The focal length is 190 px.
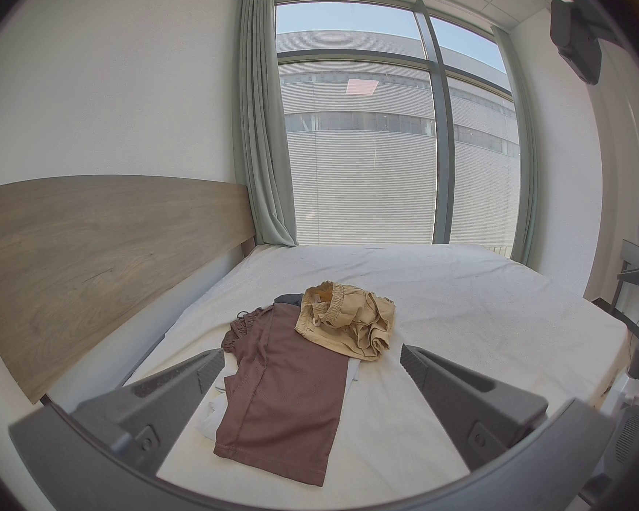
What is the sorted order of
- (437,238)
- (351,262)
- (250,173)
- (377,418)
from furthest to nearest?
(437,238), (250,173), (351,262), (377,418)

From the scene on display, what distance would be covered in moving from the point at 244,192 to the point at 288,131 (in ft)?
2.037

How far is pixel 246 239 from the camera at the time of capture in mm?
1274

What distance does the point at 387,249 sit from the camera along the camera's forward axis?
4.375 feet

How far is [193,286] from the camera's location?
28.16 inches

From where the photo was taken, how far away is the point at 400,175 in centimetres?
147.5

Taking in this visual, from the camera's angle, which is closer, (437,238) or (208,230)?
(208,230)

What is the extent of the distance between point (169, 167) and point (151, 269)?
0.437 metres

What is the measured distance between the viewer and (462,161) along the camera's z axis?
1.325 metres

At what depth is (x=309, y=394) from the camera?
0.303 m

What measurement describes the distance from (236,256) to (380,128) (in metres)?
1.517

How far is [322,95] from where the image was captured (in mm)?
1267

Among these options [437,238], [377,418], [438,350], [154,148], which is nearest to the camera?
[377,418]

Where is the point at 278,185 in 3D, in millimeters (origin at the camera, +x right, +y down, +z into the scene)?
(-296, -511, 1306)

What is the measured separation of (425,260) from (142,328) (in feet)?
4.598

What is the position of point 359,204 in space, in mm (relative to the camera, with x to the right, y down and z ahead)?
(331, -421, 1534)

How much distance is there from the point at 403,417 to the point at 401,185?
63.58 inches

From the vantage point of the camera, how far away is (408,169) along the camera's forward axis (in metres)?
1.459

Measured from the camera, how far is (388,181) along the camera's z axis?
58.55 inches

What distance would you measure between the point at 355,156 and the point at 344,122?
0.297m

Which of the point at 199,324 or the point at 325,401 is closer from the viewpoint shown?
the point at 325,401

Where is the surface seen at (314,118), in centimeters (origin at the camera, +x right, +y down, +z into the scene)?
(-2.8, -110.9, 132.3)

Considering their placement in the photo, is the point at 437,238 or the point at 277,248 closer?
the point at 277,248
